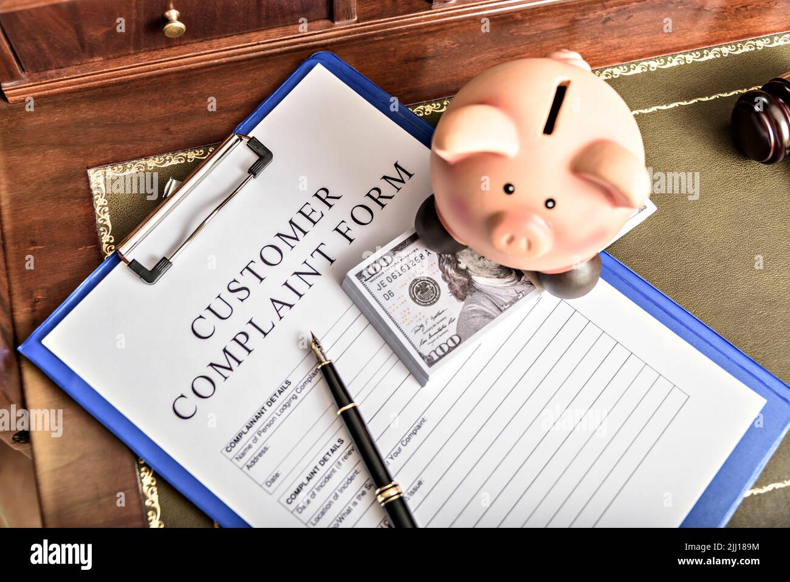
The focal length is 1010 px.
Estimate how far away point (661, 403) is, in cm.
53.1
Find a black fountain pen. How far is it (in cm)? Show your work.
Pixel: (365, 444)
Edges: (311, 334), (406, 526)
Apparent size = √((406 − 311)² + (526 − 334)²) = 214 px
Physical size ≈ 10.9 cm
Depth = focal length × physical size ÷ apparent size = 1010 × 10.9 ÷ 214 = 51.4 cm
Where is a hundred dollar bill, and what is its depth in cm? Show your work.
Pixel: (433, 300)
Edges: (346, 292), (534, 300)
Apparent size = √((534 − 346)² + (300 − 292)²) = 188 px
Physical size ≈ 10.0 cm
Depth = focal length × physical size ÷ apparent size = 1010 × 10.0 ÷ 188 = 53.7 cm
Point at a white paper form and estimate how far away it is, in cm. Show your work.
Pixel: (442, 436)
Edges: (110, 276), (724, 458)
Apparent size = √((724 − 110)² + (458 − 276)²) = 640 px
Physical size ≈ 33.6 cm
Depth = focal length × physical size ÷ apparent size = 1010 × 33.6 ÷ 640 = 53.0 cm
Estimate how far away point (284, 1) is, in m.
0.58
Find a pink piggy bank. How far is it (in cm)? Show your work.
Pixel: (536, 171)
Edges: (498, 262), (581, 58)
Apparent size = √((581 − 498)² + (262 − 58)²) = 220 px
Physical size ≈ 9.7 cm
Depth = focal length × physical size ÷ apparent size = 1010 × 9.7 ÷ 220 = 44.5 cm
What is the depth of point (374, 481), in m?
0.51
